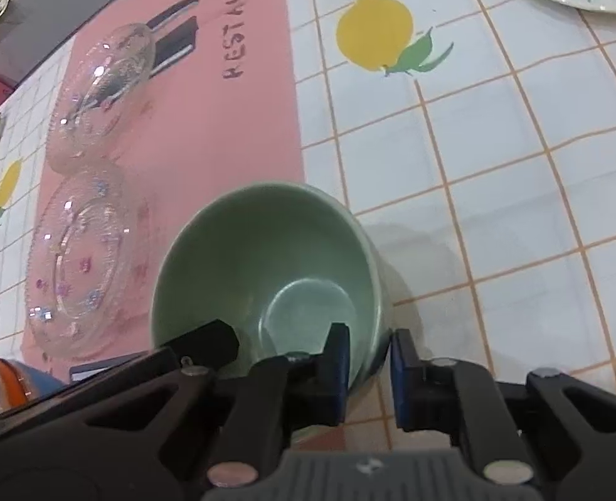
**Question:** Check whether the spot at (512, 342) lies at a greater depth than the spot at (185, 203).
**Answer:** no

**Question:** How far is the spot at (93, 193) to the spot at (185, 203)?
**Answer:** 4.5 inches

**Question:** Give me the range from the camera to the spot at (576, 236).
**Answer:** 6.9 inches

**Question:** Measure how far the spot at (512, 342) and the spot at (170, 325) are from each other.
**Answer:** 5.4 inches

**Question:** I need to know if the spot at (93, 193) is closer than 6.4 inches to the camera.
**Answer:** no

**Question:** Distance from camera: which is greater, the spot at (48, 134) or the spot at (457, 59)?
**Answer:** the spot at (48, 134)

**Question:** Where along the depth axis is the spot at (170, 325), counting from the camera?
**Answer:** 6.9 inches

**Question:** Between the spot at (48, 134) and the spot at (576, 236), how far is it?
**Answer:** 19.2 inches

